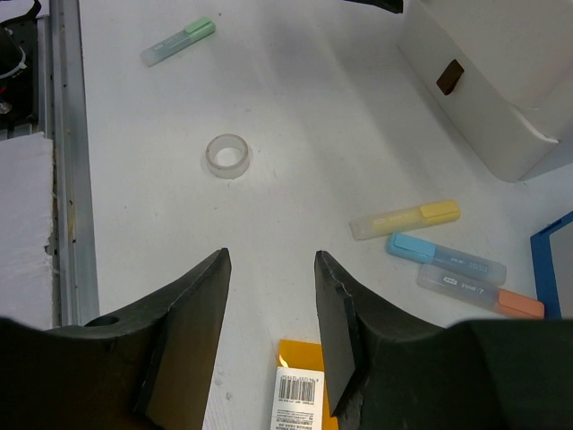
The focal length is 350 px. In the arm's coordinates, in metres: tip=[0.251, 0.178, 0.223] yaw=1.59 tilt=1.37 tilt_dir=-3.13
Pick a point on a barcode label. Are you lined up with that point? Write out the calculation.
Barcode label: at (295, 389)
Going straight down, the gripper lands at: (275, 338)
Gap right in the picture: about 0.018 m
Gap up in the picture: about -0.044 m
Picture right, in the arm's axes = (cos(yaw), sin(yaw)) = (cos(1.59), sin(1.59)) = (-0.019, 1.000)
Picture up, in the arm's axes = (-sin(yaw), cos(yaw)) = (-1.000, -0.019)
Move = gap right * picture right + gap up * picture up = 0.018 * (-0.019, 1.000) + (-0.044) * (-1.000, -0.019) = (0.044, 0.019) m
New position = tip + move = (0.251, 0.178) + (0.044, 0.019) = (0.295, 0.197) m
Length of the move = sqrt(0.044^2 + 0.019^2) = 0.048 m
Lined up (within 0.02 m)? 0.048 >= 0.02, so no
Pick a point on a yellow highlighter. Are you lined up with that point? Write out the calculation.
Yellow highlighter: at (439, 212)
Going straight down, the gripper lands at: (275, 338)
Gap right in the picture: about 0.171 m
Gap up in the picture: about 0.126 m
Picture right, in the arm's axes = (cos(yaw), sin(yaw)) = (cos(1.59), sin(1.59)) = (-0.019, 1.000)
Picture up, in the arm's axes = (-sin(yaw), cos(yaw)) = (-1.000, -0.019)
Move = gap right * picture right + gap up * picture up = 0.171 * (-0.019, 1.000) + 0.126 * (-1.000, -0.019) = (-0.129, 0.169) m
New position = tip + move = (0.251, 0.178) + (-0.129, 0.169) = (0.122, 0.347) m
Length of the move = sqrt((-0.129)^2 + 0.169^2) = 0.213 m
Lined up (within 0.02 m)? 0.213 >= 0.02, so no
